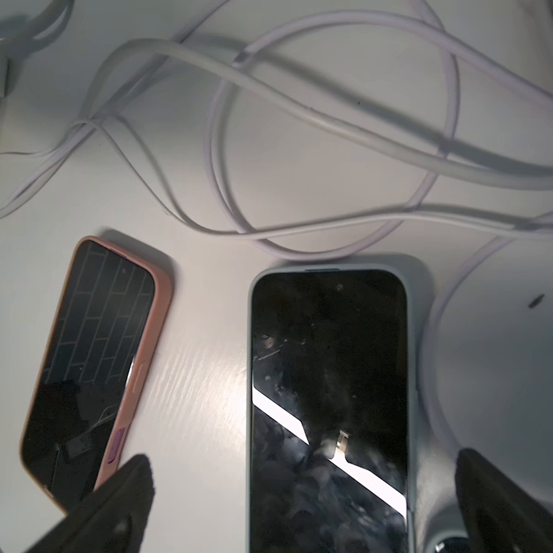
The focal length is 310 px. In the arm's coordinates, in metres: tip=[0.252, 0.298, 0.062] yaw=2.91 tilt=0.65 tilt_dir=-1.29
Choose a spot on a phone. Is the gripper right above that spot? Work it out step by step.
Phone: at (329, 337)
Spot straight below the gripper: (332, 421)
Error right in the picture ≈ -0.001 m
Error up in the picture ≈ 0.034 m
Picture right, in the arm's axes = (cos(yaw), sin(yaw)) = (cos(2.91), sin(2.91)) = (-0.973, 0.230)
Picture up, in the arm's axes = (-sin(yaw), cos(yaw)) = (-0.230, -0.973)
Move = error right × picture right + error up × picture up = -0.001 × (-0.973, 0.230) + 0.034 × (-0.230, -0.973) = (-0.007, -0.033) m
Goal = tip + move = (0.252, 0.298) + (-0.007, -0.033) = (0.245, 0.265) m
Distance to move = √((-0.007)² + (-0.033)²) = 0.034 m
Lined up (within 0.02 m)? 0.034 ≥ 0.02, so no
